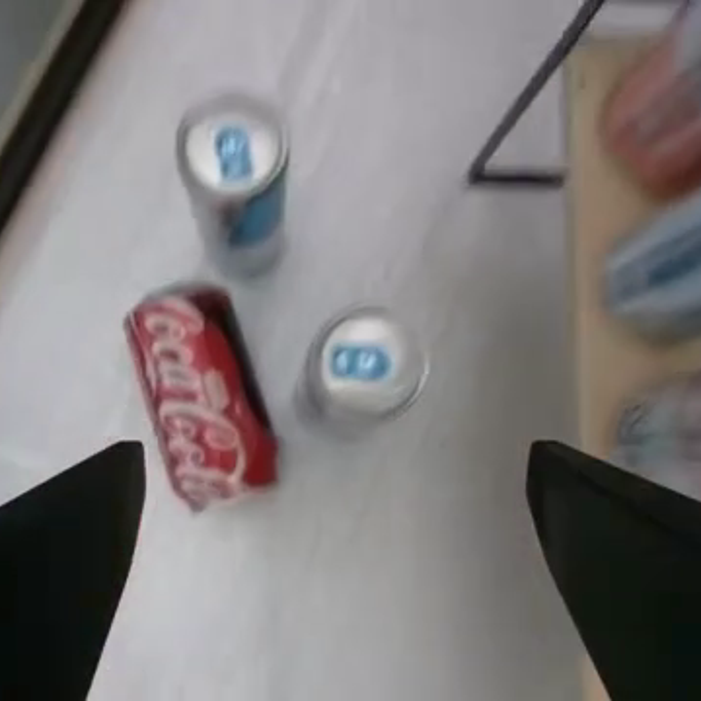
Query: Give an estimate of the overall length of the red Coca-Cola can at (185, 343).
Result: about 12.0 cm
Query: What's the silver can at (230, 135)'s width?
Result: about 4.6 cm
Query: What width must the gripper clear to close on the red Coca-Cola can at (185, 343)?
Result: about 6.1 cm
Query: How far is the red Coca-Cola can at (185, 343) from me, looking through this camera?
Result: about 34.0 cm
